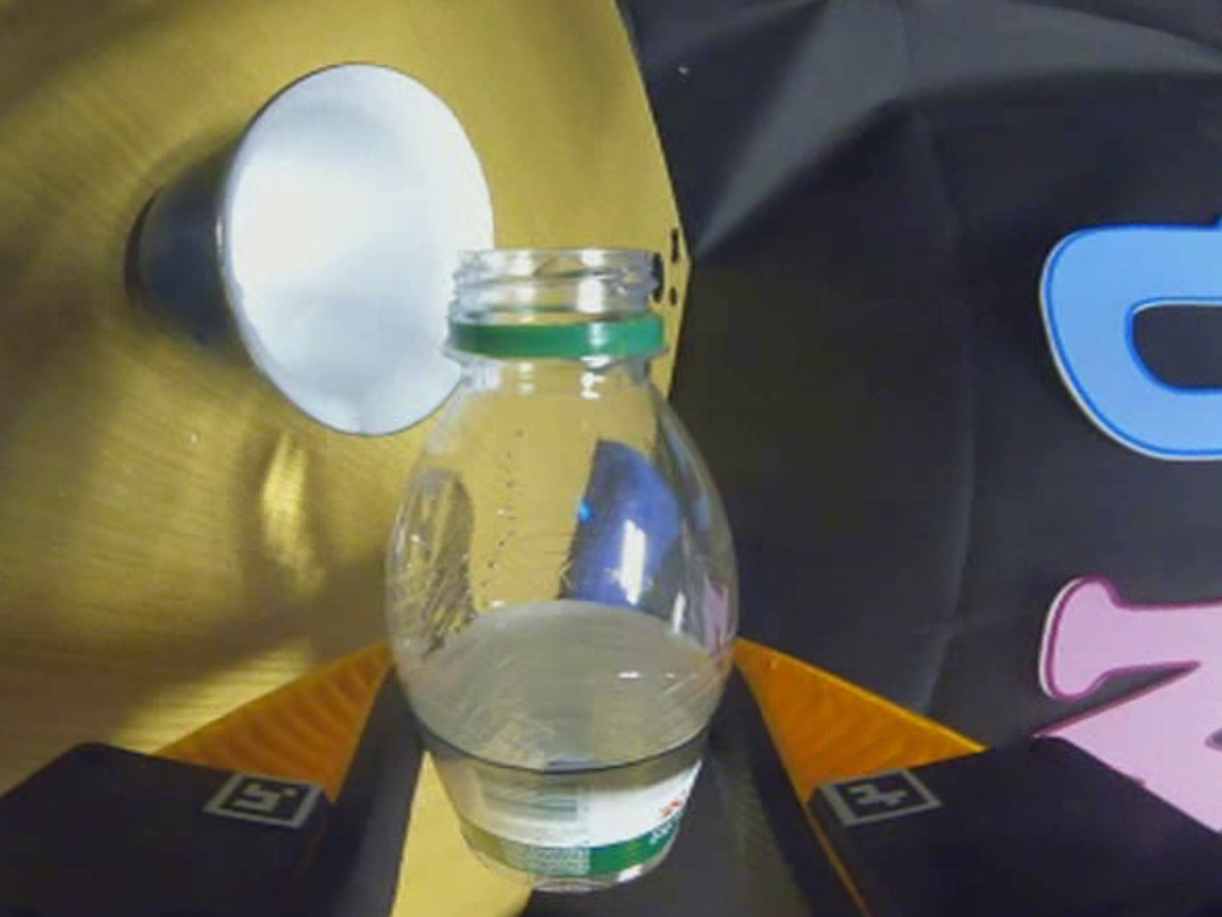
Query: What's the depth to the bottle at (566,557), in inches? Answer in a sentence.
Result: The bottle at (566,557) lies at roughly 3.9 inches from the camera.
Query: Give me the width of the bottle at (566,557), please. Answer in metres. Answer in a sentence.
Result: The true width of the bottle at (566,557) is 0.056 metres.
